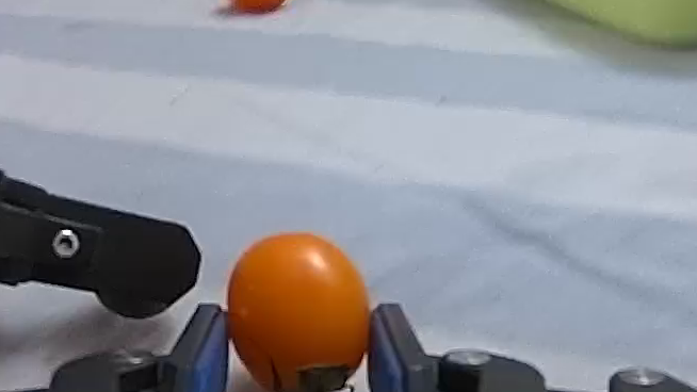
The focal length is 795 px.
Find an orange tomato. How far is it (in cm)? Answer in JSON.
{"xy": [296, 314], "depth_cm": 12.7}
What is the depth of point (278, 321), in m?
0.127
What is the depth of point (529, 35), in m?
0.349
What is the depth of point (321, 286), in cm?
12.9
